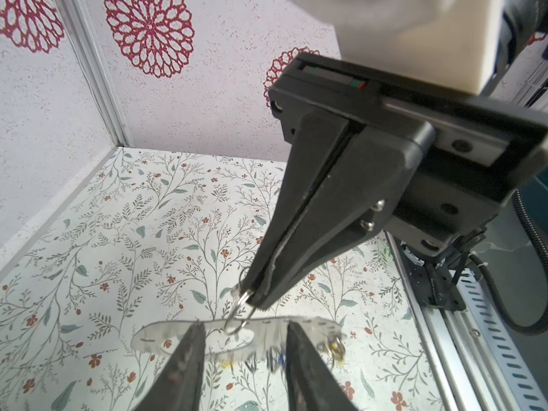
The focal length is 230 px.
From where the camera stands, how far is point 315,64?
114 mm

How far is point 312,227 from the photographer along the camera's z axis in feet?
0.31

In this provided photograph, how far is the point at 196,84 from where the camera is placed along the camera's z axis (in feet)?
1.92

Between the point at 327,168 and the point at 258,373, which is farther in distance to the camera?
the point at 258,373

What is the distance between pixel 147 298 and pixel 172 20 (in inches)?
21.96

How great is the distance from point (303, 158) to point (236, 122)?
60.3 cm

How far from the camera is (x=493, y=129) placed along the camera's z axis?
0.287 feet

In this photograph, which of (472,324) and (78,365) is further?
(472,324)

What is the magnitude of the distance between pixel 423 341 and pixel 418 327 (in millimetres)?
20

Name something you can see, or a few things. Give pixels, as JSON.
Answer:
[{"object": "small silver split ring", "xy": [237, 315]}]

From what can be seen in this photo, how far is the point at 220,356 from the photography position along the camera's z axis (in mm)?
328

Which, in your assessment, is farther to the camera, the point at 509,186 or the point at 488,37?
the point at 509,186

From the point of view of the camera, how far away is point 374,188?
8.8cm

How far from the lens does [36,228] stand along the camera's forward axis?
429 millimetres

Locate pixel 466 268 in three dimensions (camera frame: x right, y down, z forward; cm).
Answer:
(35.0, 10.9, 48.0)

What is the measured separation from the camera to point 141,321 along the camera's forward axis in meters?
0.34

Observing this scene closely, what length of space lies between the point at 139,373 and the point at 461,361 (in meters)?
0.46

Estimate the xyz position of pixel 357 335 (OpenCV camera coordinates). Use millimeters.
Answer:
(123, 186, 375)
